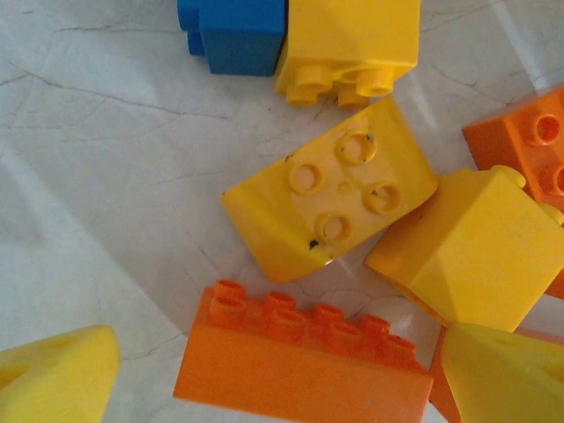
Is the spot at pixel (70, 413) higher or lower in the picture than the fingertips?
The spot at pixel (70, 413) is lower in the picture.
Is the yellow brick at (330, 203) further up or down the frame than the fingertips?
The yellow brick at (330, 203) is further up in the frame.
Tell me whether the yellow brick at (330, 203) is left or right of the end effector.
The yellow brick at (330, 203) is positioned to the gripper's right.
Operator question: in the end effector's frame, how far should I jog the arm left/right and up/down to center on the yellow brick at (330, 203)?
In the tool frame, pointing the fingers straight at the yellow brick at (330, 203) calls for a shift of 1 centimetre to the right and 3 centimetres up.
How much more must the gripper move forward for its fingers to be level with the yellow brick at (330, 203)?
Only counting the approach direction, the yellow brick at (330, 203) is forward of the fingertip plane by 2 centimetres.
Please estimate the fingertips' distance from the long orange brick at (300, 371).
The long orange brick at (300, 371) is located 1 centimetre from the end effector's fingertips.
